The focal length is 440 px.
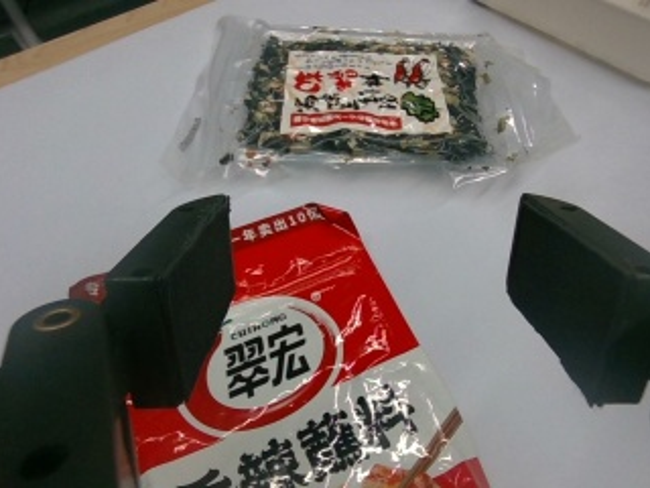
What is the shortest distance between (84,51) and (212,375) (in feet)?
1.059

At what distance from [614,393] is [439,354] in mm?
154

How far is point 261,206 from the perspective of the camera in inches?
11.22

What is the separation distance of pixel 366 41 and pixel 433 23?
88 millimetres

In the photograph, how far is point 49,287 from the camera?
25.3cm

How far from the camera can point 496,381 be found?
219mm

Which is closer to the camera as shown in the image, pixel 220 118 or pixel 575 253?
pixel 575 253

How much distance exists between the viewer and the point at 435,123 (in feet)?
0.997

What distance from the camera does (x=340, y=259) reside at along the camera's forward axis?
25.1 centimetres

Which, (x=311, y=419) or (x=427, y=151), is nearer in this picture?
(x=311, y=419)

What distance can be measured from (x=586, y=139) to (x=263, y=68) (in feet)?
0.827

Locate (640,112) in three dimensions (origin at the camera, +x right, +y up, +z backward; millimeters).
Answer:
(253, 105, -339)

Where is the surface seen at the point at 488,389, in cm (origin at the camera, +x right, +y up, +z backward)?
(8.2, -7.3, -21.7)

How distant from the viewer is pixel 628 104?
0.344 metres

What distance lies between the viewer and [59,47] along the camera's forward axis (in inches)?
16.01

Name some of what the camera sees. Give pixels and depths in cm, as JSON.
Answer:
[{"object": "red packet", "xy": [321, 387], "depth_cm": 21.7}]

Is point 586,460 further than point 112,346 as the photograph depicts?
Yes

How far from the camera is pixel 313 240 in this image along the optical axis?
0.253 metres
